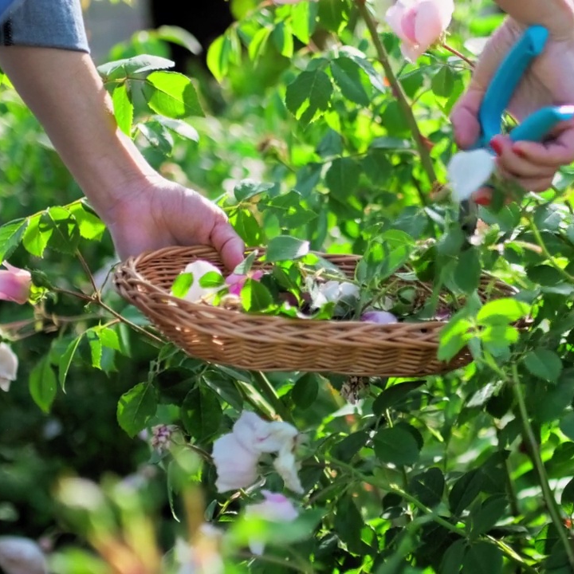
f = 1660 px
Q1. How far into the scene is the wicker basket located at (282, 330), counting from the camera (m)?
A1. 1.43 meters or so.

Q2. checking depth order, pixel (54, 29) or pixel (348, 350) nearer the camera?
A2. Pixel (348, 350) sits closer.

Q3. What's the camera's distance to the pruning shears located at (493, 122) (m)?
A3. Approximately 1.52 meters.

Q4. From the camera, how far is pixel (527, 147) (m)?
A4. Looks like 1.41 meters.

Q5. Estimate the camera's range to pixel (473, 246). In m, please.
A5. Around 1.43 meters.

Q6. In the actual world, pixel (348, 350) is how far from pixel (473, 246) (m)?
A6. I get 0.14 meters.

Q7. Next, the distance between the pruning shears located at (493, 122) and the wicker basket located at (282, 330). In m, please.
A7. Estimated: 0.28 meters.

